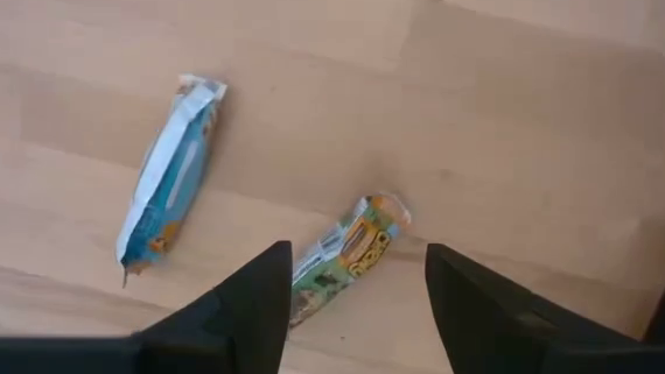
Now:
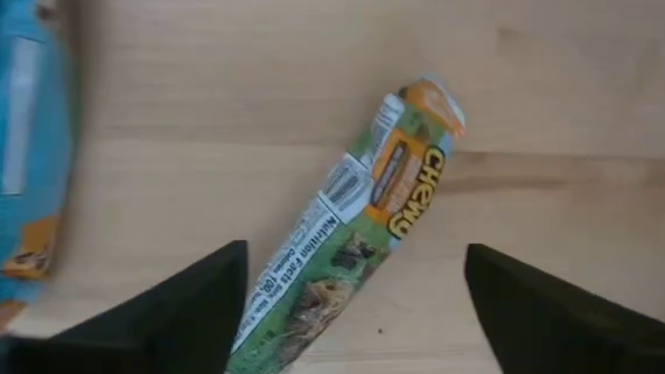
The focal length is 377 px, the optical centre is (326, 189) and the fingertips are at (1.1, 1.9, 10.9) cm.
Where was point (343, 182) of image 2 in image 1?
[331, 238]
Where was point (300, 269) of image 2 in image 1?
[297, 280]
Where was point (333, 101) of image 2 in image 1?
[334, 192]
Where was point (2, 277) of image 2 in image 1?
[147, 247]
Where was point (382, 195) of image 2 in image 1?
[347, 250]
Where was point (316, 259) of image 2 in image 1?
[306, 277]
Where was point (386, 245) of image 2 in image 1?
[346, 279]
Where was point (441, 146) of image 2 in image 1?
[389, 230]
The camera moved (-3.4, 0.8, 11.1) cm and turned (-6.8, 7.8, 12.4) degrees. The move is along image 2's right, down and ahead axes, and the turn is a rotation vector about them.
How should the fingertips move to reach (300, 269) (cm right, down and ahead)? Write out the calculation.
Match in image 1: (297, 280)
Lens distortion: small
With the camera's turn undone = (297, 280) rotated by (6.8, -7.8, -12.4) degrees = (262, 245)
Shift in x = 262 - 300 = -38 px
Pixels from centre = 262 - 326 = -64 px
Depth = (focal length * move right - pixels from centre * move ahead) / shift = (377 * (-3.4) - (-64) * 11.1) / (-38) = (-1281.8 - (-710.4)) / (-38) = -571.4 / (-38) = 15.0 cm
Right of the camera = (x - centre x) * depth / focal length = (300 - 326) * 15.0 / 377 = -1.0 cm
Down from the camera = (y - centre y) * depth / focal length = (269 - 189) * 15.0 / 377 = 3.2 cm
Offset = (right, down, depth) - fingertips = (-1.0, 3.2, 15.0) - (1.1, 1.9, 10.9) = (-2.1, 1.3, 4.1) cm
If I closed now, would that point be between the fingertips? no
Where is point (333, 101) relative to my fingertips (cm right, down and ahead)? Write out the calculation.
Match in image 1: (334, 192)
Lens distortion: small
With the camera's turn undone = (334, 192) rotated by (6.8, -7.8, -12.4) degrees = (278, 151)
Shift in x = 278 - 333 = -55 px
Pixels from centre = 278 - 326 = -48 px
Depth = (focal length * move right - pixels from centre * move ahead) / shift = (377 * (-3.4) - (-48) * 11.1) / (-55) = (-1281.8 - (-532.8)) / (-55) = -749 / (-55) = 13.6 cm
Right of the camera = (x - centre x) * depth / focal length = (333 - 326) * 13.6 / 377 = 0.3 cm
Down from the camera = (y - centre y) * depth / focal length = (101 - 189) * 13.6 / 377 = -3.2 cm
Offset = (right, down, depth) - fingertips = (0.3, -3.2, 13.6) - (1.1, 1.9, 10.9) = (-0.8, -5.1, 2.7) cm
If I closed now, would that point be between the fingertips? no
